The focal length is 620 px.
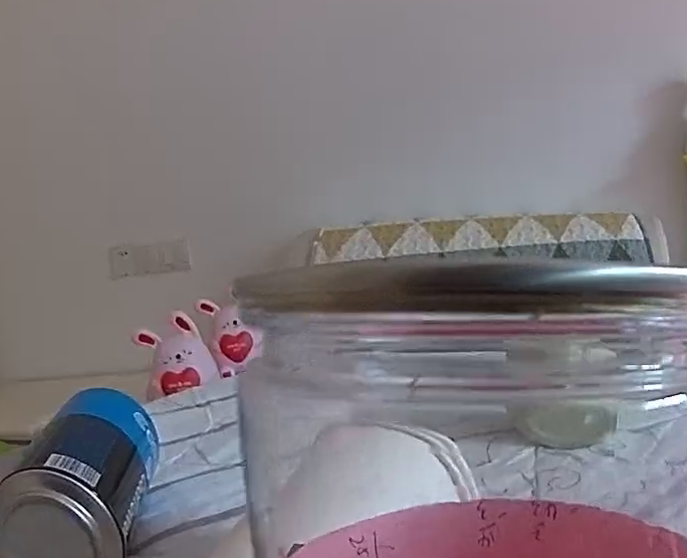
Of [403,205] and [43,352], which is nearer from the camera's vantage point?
[403,205]

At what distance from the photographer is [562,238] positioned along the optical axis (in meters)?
1.110

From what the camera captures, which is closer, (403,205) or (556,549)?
(556,549)

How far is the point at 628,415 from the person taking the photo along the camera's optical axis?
60 millimetres

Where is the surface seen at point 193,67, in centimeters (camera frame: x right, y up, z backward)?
(-38.3, 51.8, -143.3)

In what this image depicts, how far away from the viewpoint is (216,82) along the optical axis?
4.666 ft

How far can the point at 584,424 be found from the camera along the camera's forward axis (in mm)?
60

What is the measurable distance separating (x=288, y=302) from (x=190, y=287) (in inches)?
58.66

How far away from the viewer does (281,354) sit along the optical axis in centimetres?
7.3

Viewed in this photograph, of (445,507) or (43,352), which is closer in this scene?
(445,507)

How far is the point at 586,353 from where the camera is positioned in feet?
0.197

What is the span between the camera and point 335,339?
0.224ft

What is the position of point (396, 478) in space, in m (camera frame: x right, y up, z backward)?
(0.005, -0.022, -0.065)

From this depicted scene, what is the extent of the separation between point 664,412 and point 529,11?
1.325m

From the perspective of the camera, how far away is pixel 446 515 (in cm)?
6.2

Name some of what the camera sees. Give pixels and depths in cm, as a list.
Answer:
- blue can [75,493]: 21.9 cm

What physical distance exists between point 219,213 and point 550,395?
1449mm

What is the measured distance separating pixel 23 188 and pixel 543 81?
4.613 feet
